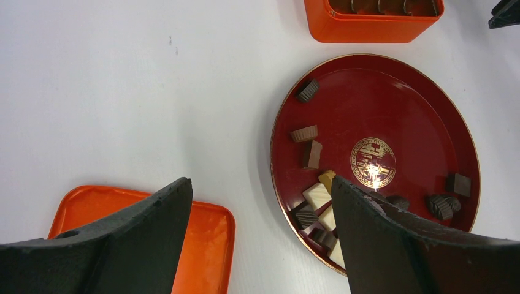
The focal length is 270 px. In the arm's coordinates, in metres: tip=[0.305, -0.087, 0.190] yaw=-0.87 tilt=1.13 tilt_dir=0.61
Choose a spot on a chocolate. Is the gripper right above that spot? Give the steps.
Chocolate: pixel (313, 148)
Spot straight below the gripper: (236, 197)
Gap right in the image ≈ 0.092 m
Gap up in the image ≈ 0.059 m
Image right, in the arm's axes = (cos(yaw), sin(yaw)) = (cos(-0.87), sin(-0.87)) = (0.645, -0.764)
Image up, in the arm's axes = (-sin(yaw), cos(yaw)) = (0.764, 0.645)
Move = gap right × image right + gap up × image up = 0.092 × (0.645, -0.764) + 0.059 × (0.764, 0.645) = (0.104, -0.032) m
Target = tip + move = (0.305, -0.087) + (0.104, -0.032) = (0.409, -0.119) m
Distance to move = √(0.104² + (-0.032)²) = 0.109 m
Lined up (within 0.02 m)? 0.109 ≥ 0.02, so no
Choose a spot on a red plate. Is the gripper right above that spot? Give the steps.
Red plate: pixel (379, 107)
Spot straight below the gripper: (236, 197)
Gap right in the image ≈ 0.205 m
Gap up in the image ≈ 0.128 m
Image right, in the arm's axes = (cos(yaw), sin(yaw)) = (cos(-0.87), sin(-0.87)) = (0.645, -0.764)
Image up, in the arm's axes = (-sin(yaw), cos(yaw)) = (0.764, 0.645)
Move = gap right × image right + gap up × image up = 0.205 × (0.645, -0.764) + 0.128 × (0.764, 0.645) = (0.230, -0.074) m
Target = tip + move = (0.305, -0.087) + (0.230, -0.074) = (0.535, -0.161) m
Distance to move = √(0.230² + (-0.074)²) = 0.242 m
Lined up (within 0.02 m)? 0.242 ≥ 0.02, so no
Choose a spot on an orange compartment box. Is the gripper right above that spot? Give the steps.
Orange compartment box: pixel (335, 27)
Spot straight below the gripper: (236, 197)
Gap right in the image ≈ 0.126 m
Gap up in the image ≈ 0.226 m
Image right, in the arm's axes = (cos(yaw), sin(yaw)) = (cos(-0.87), sin(-0.87)) = (0.645, -0.764)
Image up, in the arm's axes = (-sin(yaw), cos(yaw)) = (0.764, 0.645)
Move = gap right × image right + gap up × image up = 0.126 × (0.645, -0.764) + 0.226 × (0.764, 0.645) = (0.254, 0.050) m
Target = tip + move = (0.305, -0.087) + (0.254, 0.050) = (0.559, -0.037) m
Distance to move = √(0.254² + 0.050²) = 0.259 m
Lined up (within 0.02 m)? 0.259 ≥ 0.02, so no
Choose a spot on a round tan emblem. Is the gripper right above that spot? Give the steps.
Round tan emblem: pixel (373, 158)
Spot straight below the gripper: (236, 197)
Gap right in the image ≈ 0.186 m
Gap up in the image ≈ 0.053 m
Image right, in the arm's axes = (cos(yaw), sin(yaw)) = (cos(-0.87), sin(-0.87)) = (0.645, -0.764)
Image up, in the arm's axes = (-sin(yaw), cos(yaw)) = (0.764, 0.645)
Move = gap right × image right + gap up × image up = 0.186 × (0.645, -0.764) + 0.053 × (0.764, 0.645) = (0.160, -0.108) m
Target = tip + move = (0.305, -0.087) + (0.160, -0.108) = (0.465, -0.195) m
Distance to move = √(0.160² + (-0.108)²) = 0.193 m
Lined up (within 0.02 m)? 0.193 ≥ 0.02, so no
